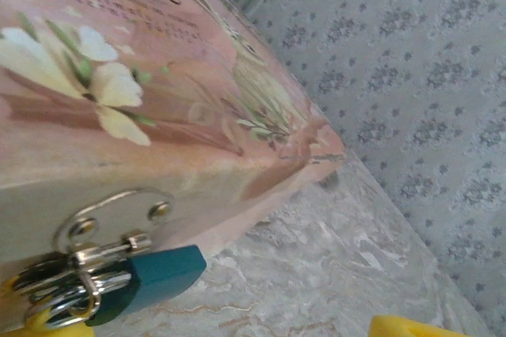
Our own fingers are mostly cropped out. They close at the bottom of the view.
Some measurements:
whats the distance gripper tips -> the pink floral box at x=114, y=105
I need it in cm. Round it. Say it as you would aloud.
six centimetres
